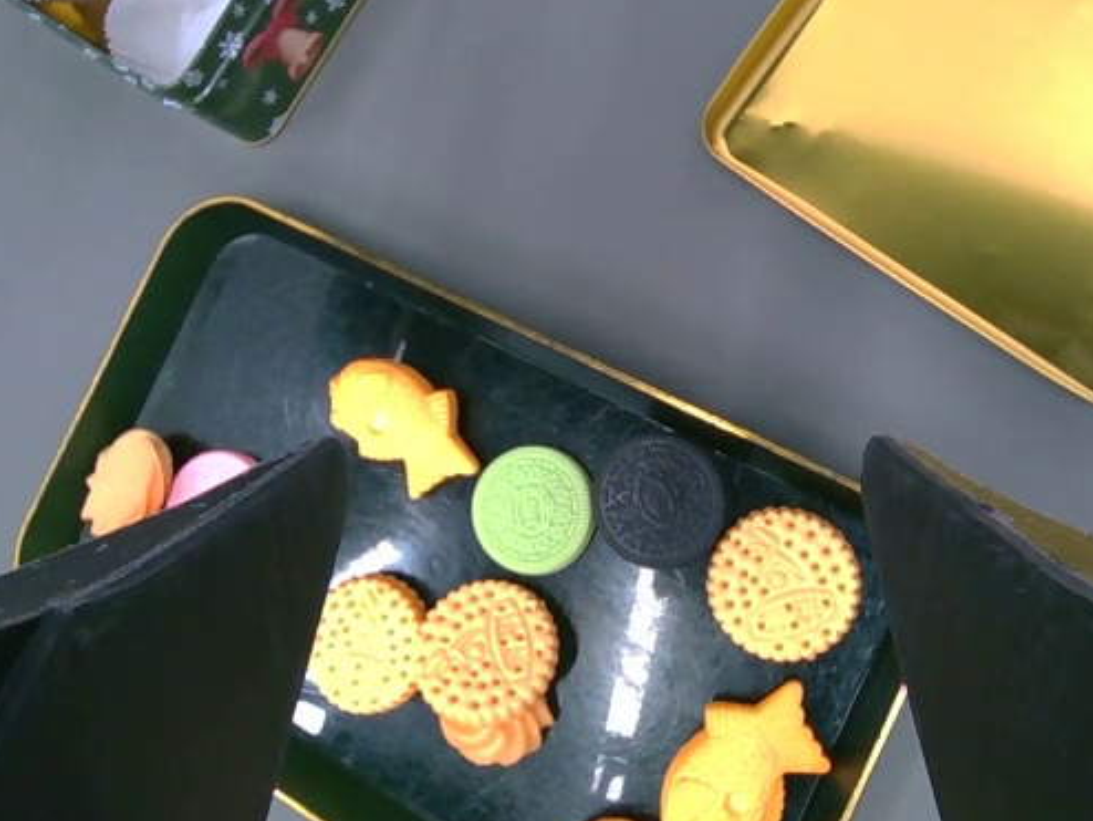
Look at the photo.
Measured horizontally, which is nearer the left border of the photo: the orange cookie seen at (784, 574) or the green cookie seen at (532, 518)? the green cookie
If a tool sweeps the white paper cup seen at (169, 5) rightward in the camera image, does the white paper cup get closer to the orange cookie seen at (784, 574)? yes
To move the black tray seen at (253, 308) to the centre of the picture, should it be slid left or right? right
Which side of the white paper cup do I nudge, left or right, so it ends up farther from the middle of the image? right
